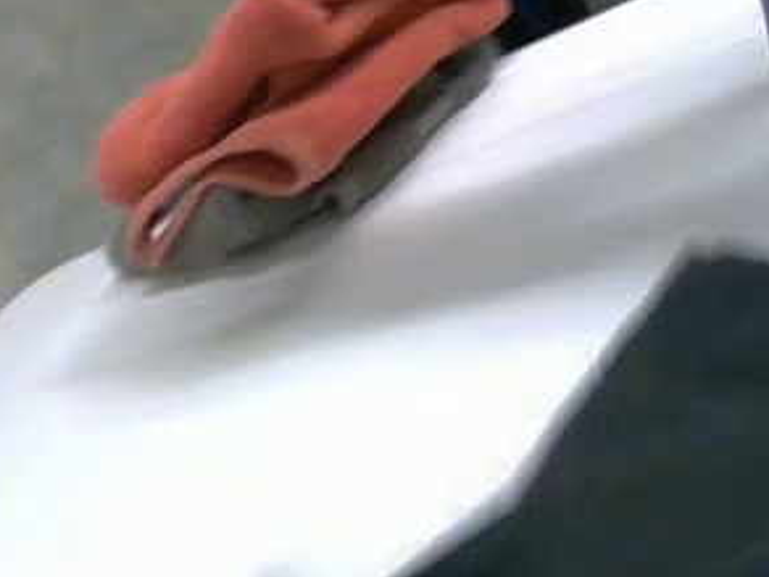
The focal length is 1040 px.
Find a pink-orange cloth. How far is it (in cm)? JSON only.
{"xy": [330, 35], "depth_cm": 51.0}
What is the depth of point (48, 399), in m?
0.589
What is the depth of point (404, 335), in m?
0.400
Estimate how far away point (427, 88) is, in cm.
59.0
